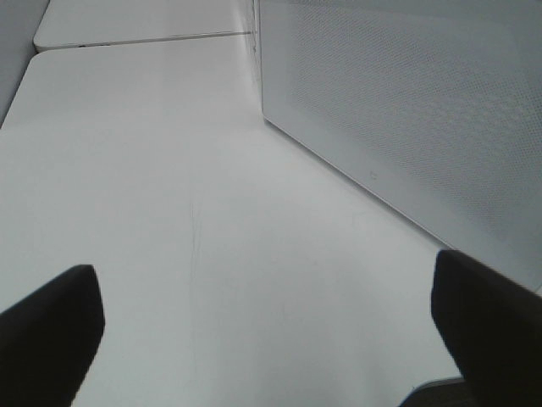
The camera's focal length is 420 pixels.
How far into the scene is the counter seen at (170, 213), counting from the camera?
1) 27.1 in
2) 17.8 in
2)
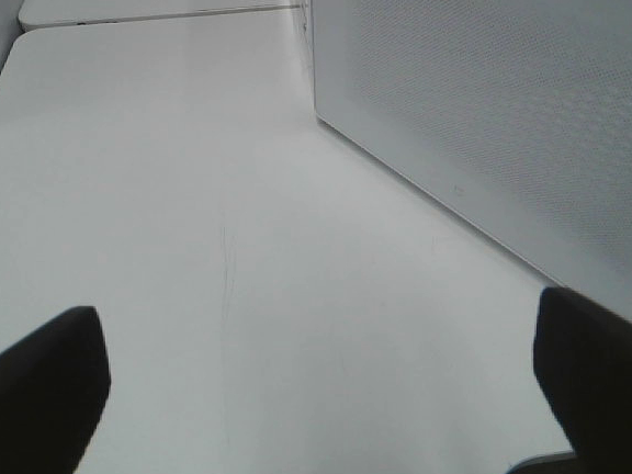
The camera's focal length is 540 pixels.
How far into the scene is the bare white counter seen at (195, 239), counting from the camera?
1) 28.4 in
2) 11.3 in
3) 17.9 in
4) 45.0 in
3)
